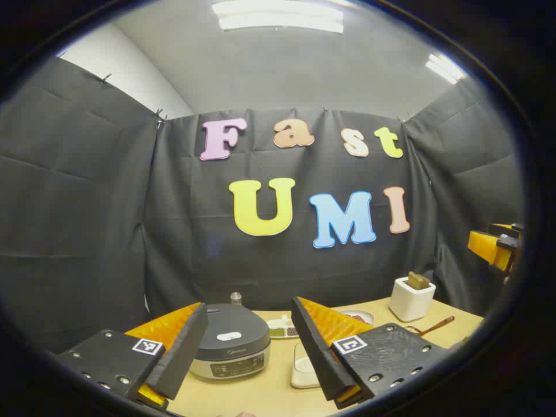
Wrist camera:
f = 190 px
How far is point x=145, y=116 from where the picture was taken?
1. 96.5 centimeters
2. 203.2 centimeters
1
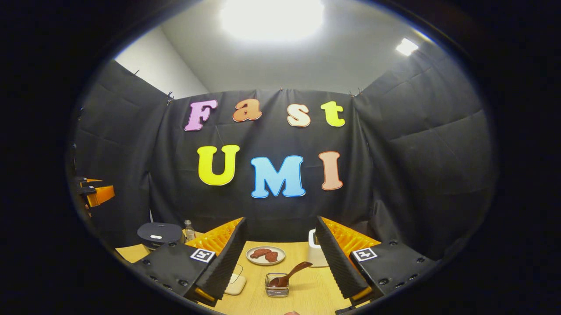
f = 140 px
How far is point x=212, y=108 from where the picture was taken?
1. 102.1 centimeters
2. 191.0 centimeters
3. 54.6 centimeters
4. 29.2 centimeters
1
